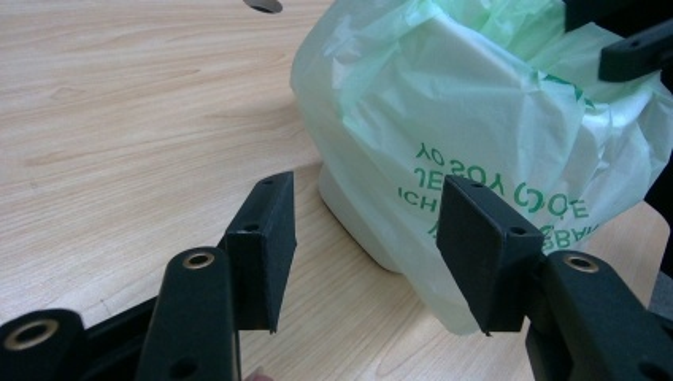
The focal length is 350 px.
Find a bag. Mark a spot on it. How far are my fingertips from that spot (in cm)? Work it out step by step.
Where the fingertips would meet: at (365, 213), depth: about 11.4 cm
Bag: at (446, 88), depth: about 14.6 cm
Forward = object depth - fingertip depth = 14.6 - 11.4 = 3.2 cm
Right of the fingertips: about 3.7 cm
Down from the fingertips: about -5.1 cm
Total distance = sqrt(forward^2 + right^2 + down^2) = sqrt(3.2^2 + 3.7^2 + (-5.1)^2) = 7.1 cm
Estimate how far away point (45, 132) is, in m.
0.225
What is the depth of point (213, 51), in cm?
33.6
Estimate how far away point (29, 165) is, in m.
0.209
